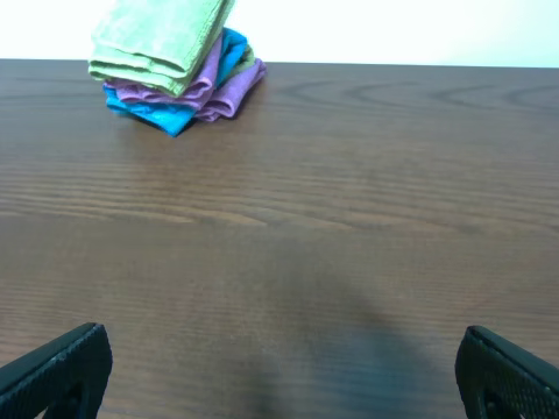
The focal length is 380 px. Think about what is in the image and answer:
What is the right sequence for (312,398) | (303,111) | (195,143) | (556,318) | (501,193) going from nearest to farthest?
(312,398), (556,318), (501,193), (195,143), (303,111)

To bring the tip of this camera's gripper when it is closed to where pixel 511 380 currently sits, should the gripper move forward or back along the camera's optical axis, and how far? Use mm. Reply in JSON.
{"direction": "back", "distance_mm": 22}

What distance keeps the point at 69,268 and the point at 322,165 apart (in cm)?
24.3

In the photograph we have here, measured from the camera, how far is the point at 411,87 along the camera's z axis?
51.1cm

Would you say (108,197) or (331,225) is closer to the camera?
(331,225)

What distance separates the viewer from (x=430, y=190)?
1.166ft

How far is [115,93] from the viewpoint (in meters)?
0.426

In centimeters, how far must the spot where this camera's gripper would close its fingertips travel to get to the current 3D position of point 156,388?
16.5

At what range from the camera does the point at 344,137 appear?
1.387 ft

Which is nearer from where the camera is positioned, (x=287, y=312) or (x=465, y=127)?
(x=287, y=312)

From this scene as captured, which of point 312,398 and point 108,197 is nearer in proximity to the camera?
point 312,398

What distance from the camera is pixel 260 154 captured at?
1.317 ft

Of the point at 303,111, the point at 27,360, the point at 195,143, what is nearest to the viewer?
the point at 27,360

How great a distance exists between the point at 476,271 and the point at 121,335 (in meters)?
0.260

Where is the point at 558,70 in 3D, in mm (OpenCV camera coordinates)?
(412, -206, 551)

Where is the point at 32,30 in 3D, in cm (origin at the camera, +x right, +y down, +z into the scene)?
(-38.8, -28.1, 58.9)

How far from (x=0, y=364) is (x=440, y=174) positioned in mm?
386

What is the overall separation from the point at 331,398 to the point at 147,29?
36.0 centimetres

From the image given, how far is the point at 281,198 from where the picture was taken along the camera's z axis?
0.349m

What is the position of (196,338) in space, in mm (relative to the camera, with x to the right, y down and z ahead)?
(-55, 84, 248)

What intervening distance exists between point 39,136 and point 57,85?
0.138 metres

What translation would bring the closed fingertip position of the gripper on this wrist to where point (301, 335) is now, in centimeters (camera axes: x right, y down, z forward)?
(1.5, 4.9, 15.3)

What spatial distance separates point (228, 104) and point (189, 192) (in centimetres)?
13.2

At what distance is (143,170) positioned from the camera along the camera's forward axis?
1.254 ft

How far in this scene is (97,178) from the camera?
0.373 metres

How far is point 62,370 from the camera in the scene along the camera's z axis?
3.00 inches

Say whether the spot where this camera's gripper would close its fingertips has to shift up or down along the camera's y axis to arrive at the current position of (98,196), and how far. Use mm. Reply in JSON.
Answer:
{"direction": "up", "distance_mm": 46}
